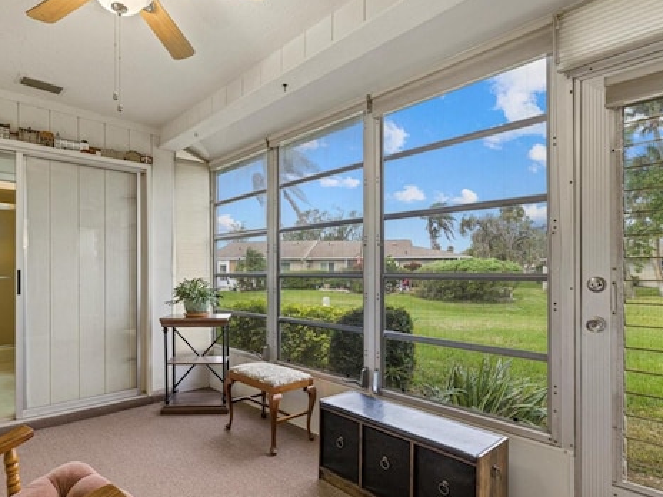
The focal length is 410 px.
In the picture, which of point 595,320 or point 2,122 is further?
point 2,122

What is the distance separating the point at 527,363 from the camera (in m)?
2.22

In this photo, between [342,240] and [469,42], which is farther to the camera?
[342,240]

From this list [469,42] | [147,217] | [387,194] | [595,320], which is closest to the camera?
[595,320]

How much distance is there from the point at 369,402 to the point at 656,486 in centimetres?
129

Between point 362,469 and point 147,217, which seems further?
point 147,217

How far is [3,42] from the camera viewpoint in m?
2.32

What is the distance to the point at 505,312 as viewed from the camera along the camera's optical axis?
2312 mm

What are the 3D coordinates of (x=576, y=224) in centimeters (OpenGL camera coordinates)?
(111, 10, -203)

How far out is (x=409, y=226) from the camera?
2.72 metres

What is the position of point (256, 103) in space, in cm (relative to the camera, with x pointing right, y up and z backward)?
(-55, 104, -294)

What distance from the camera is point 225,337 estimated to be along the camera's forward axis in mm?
3557

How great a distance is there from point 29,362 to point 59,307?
1.58 feet

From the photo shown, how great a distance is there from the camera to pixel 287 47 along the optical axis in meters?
2.51

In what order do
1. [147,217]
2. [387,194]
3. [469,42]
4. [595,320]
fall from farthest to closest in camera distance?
1. [147,217]
2. [387,194]
3. [469,42]
4. [595,320]

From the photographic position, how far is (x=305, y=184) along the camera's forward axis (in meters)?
3.46

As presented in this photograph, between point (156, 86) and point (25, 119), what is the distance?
117 centimetres

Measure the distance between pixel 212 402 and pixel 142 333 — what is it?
0.94 meters

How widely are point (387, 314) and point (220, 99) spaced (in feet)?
6.60

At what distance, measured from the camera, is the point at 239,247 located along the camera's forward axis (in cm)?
405

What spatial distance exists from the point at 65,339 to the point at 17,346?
347mm

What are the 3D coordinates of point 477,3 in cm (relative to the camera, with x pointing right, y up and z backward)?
(67, 113, -205)

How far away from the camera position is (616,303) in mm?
1943
